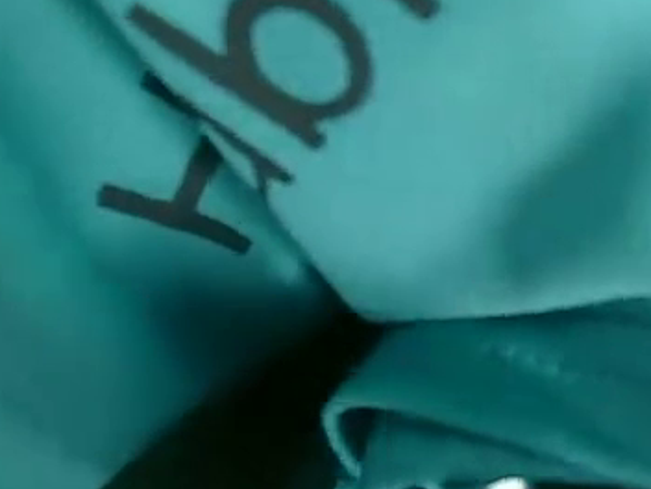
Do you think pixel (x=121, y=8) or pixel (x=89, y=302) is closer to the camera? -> Pixel (x=121, y=8).
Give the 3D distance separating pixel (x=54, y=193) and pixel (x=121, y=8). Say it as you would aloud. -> Three centimetres.
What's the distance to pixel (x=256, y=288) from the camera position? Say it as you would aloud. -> Ten centimetres.
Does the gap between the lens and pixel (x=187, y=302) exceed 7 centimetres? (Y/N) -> Y.
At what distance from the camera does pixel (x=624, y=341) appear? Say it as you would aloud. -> Nine centimetres.
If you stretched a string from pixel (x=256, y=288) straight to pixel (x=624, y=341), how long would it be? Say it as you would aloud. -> Four centimetres.
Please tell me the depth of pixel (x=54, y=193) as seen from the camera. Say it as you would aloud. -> Ten centimetres.
